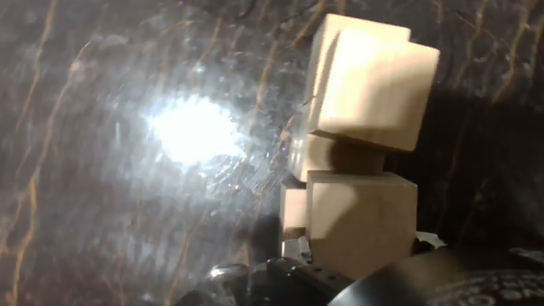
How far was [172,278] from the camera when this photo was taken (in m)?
0.287

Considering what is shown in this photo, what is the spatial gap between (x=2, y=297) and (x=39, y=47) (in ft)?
0.551

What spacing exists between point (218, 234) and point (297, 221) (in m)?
0.073

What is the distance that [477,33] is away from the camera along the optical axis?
0.296 meters

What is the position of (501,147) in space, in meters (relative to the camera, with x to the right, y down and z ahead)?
(0.167, -0.004, 0.298)

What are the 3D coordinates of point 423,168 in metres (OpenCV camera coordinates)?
(0.109, 0.011, 0.295)

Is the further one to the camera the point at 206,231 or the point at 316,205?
the point at 206,231

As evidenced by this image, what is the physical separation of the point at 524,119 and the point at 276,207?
192 mm

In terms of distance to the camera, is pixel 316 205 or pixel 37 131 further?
pixel 37 131

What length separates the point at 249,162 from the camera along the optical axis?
0.289 metres

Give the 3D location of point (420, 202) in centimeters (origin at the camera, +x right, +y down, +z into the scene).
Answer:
(10.7, 3.5, 29.6)

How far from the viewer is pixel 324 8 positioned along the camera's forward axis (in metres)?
0.290

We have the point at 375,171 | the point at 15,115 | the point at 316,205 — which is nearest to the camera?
the point at 316,205

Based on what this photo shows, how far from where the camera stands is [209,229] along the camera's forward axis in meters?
0.288

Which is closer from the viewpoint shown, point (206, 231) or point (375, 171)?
point (375, 171)

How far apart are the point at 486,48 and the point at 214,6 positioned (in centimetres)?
19.6

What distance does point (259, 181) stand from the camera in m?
0.289

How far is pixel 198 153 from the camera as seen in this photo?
28.7 centimetres

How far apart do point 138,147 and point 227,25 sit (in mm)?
103

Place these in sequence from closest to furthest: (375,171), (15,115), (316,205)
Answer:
(316,205) → (375,171) → (15,115)

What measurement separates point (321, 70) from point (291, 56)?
5.5cm

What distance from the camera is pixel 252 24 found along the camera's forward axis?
0.943 feet

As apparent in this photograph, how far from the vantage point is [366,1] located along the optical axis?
0.291m
